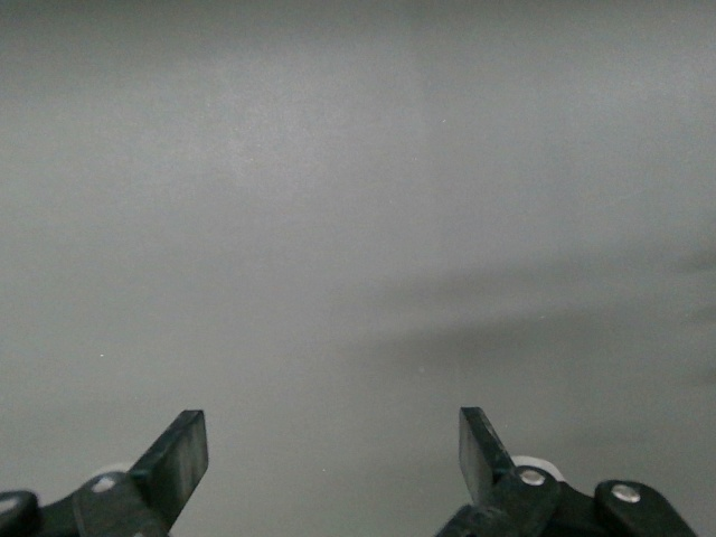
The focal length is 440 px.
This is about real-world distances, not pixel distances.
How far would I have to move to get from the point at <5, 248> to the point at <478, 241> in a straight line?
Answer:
555 mm
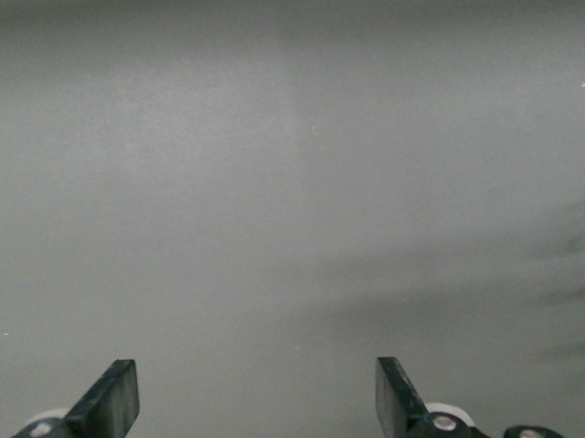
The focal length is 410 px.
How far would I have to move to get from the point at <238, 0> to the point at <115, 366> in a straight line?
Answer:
489 mm
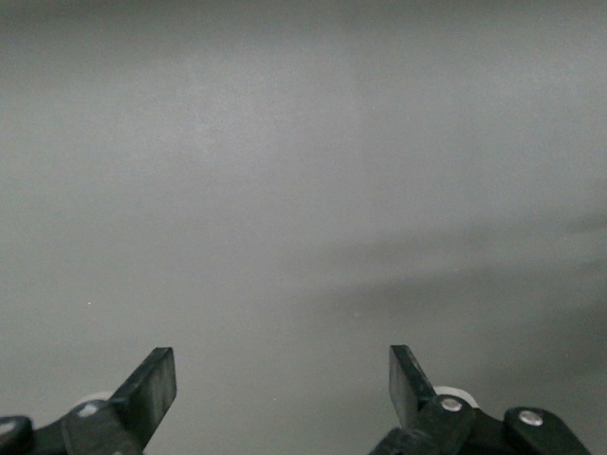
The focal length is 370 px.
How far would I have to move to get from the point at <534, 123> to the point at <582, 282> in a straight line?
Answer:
242 mm
